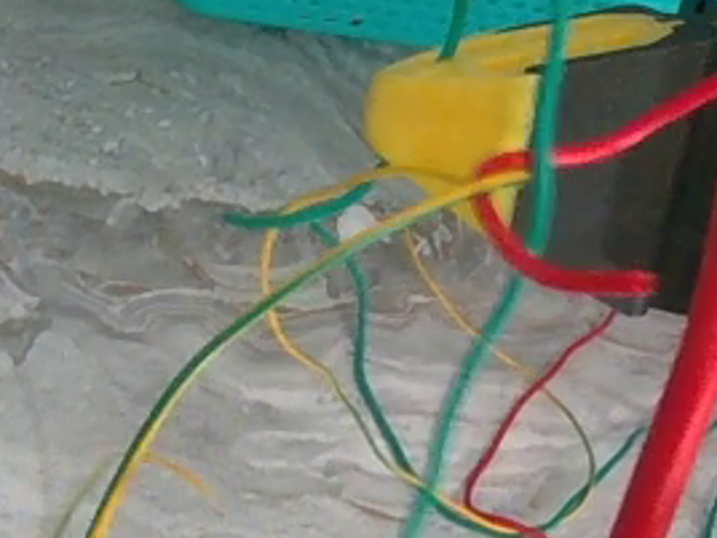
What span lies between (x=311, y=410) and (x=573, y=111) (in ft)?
0.690

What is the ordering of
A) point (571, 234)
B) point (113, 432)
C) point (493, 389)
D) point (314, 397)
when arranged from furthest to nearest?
1. point (493, 389)
2. point (314, 397)
3. point (113, 432)
4. point (571, 234)

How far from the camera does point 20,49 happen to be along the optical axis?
399 millimetres

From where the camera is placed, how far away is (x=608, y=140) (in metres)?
0.197

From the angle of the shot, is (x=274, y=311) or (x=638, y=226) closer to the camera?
(x=638, y=226)

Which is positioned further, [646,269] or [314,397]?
[314,397]

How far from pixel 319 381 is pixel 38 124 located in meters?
0.133

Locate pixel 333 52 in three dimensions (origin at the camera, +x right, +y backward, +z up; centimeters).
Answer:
(-1.0, -45.1, 9.2)

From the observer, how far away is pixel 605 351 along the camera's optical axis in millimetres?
440

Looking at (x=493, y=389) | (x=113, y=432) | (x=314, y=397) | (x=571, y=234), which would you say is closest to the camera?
(x=571, y=234)

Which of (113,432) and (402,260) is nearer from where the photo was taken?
(113,432)

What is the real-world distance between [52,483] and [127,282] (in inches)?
2.83

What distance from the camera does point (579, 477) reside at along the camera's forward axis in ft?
1.347

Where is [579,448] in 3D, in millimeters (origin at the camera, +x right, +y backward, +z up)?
(89, -416, -72)

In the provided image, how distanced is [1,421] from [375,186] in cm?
16.6

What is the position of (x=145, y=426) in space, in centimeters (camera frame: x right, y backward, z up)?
(-6.8, -35.9, -5.1)

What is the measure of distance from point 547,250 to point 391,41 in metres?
0.270

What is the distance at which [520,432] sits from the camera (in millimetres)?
409

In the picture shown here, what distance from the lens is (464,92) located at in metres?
0.203

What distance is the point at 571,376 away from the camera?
1.407 ft

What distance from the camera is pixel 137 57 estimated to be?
415 millimetres

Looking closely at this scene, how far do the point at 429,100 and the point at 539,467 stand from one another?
233 mm

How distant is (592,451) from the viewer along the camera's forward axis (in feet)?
1.371
